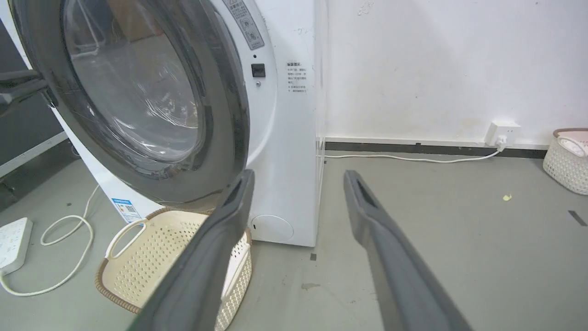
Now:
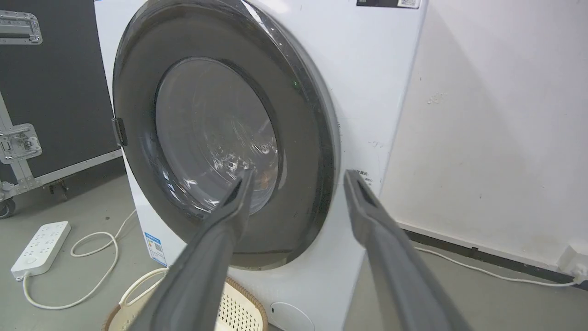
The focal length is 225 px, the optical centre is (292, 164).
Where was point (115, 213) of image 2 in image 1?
[76, 197]
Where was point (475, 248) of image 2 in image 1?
[418, 143]
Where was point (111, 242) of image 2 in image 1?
[81, 223]
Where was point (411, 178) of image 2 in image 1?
[356, 93]
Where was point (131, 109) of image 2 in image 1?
[50, 62]
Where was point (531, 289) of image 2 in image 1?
[466, 166]
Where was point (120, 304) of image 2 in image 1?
[107, 258]
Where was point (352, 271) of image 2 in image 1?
[309, 163]
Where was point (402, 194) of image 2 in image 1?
[351, 110]
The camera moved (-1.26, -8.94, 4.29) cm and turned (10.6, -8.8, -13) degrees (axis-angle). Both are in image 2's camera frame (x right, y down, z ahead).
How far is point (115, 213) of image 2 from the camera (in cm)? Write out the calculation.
In image 1: (76, 197)
Lens distortion: too large to triangulate
Estimated depth ≈ 95.6 cm
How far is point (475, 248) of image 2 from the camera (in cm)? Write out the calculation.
In image 1: (418, 143)
Lens distortion: too large to triangulate
Estimated depth ≈ 79.6 cm
